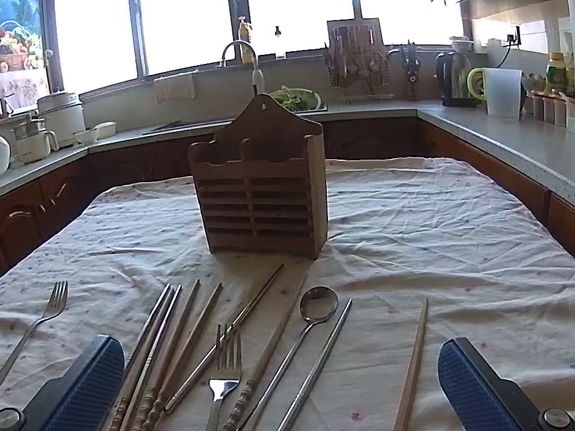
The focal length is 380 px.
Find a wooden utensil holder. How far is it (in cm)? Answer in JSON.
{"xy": [260, 178], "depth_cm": 41.1}
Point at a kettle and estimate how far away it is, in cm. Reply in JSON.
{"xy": [453, 65], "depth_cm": 127.3}
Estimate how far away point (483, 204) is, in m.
0.500
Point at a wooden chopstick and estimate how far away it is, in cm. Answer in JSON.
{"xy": [257, 374], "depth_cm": 26.2}
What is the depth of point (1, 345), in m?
0.309
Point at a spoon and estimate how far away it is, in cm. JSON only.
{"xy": [317, 305], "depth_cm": 32.3}
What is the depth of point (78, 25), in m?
1.983
